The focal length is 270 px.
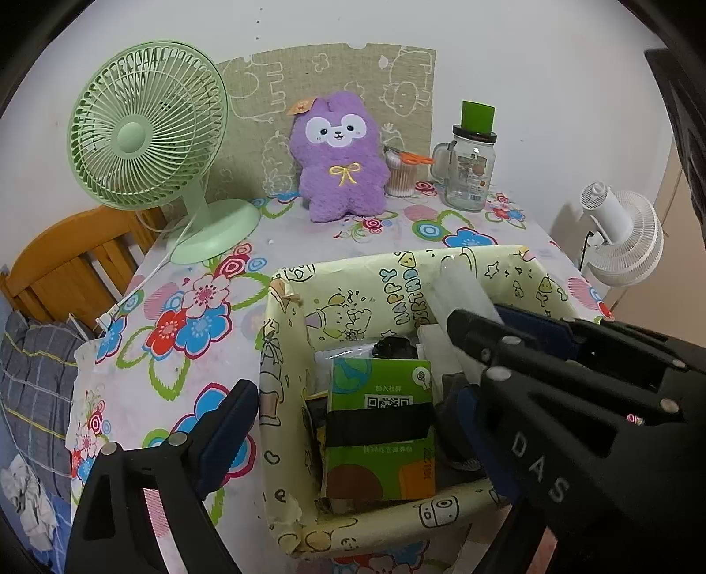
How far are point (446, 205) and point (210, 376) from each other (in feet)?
1.43

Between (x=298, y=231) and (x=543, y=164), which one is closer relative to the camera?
(x=298, y=231)

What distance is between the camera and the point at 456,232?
0.37 metres

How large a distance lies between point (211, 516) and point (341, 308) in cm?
19.7

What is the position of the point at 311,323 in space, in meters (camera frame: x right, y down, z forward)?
(-0.033, 0.011, 0.202)

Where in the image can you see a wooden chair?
[75, 261]

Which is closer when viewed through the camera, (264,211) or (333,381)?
(333,381)

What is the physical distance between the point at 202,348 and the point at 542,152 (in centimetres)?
76.8

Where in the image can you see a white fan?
(627, 234)

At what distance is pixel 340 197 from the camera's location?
1.200 feet

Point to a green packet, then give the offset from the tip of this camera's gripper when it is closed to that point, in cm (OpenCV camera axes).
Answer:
(380, 424), offset (1.2, 2.0, -1.1)

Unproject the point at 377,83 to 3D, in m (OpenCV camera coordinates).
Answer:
(0.037, -0.388, 0.349)

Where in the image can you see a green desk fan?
(146,133)

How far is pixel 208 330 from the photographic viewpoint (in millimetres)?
264

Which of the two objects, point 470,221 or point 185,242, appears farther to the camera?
point 470,221

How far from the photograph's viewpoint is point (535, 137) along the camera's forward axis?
429mm

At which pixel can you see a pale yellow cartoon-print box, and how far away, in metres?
(283, 336), 0.151 metres

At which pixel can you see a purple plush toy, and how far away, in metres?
(338, 155), 0.340 metres

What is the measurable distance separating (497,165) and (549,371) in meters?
0.60

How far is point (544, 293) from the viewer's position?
163 mm

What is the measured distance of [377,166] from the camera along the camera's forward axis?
14.54 inches

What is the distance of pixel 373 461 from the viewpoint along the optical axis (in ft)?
0.36

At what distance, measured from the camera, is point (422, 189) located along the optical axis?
1.558ft
